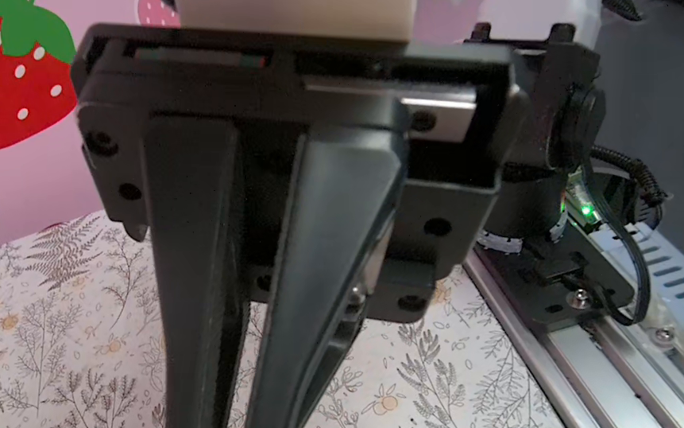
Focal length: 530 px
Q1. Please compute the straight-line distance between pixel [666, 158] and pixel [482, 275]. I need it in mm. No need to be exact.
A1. 189 millimeters

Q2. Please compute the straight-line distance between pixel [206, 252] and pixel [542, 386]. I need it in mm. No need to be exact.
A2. 334 millimeters

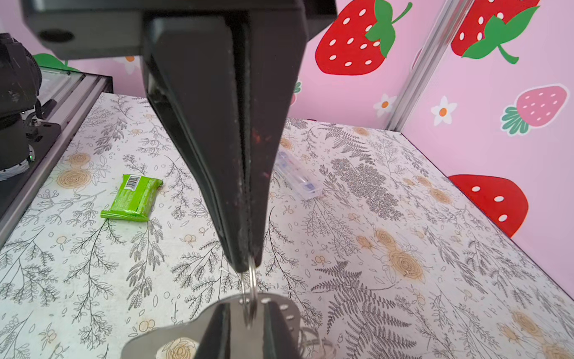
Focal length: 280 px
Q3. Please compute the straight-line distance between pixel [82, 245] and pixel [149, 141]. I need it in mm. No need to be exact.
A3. 208 millimeters

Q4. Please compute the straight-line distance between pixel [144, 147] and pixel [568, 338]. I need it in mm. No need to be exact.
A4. 605 millimeters

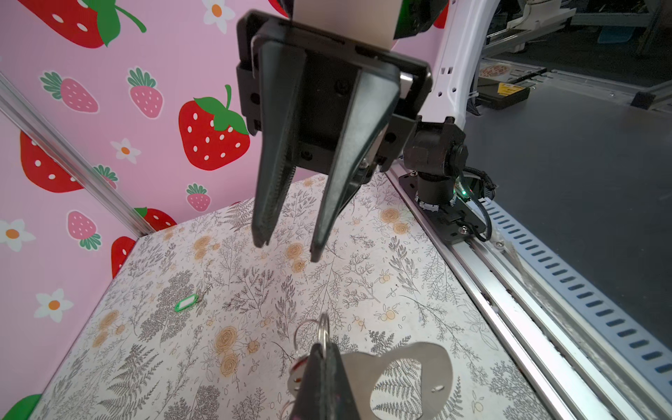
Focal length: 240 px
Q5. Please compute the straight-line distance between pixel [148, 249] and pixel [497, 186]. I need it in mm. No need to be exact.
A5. 836 millimeters

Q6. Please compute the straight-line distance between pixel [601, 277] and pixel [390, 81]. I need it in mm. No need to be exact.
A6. 389 millimeters

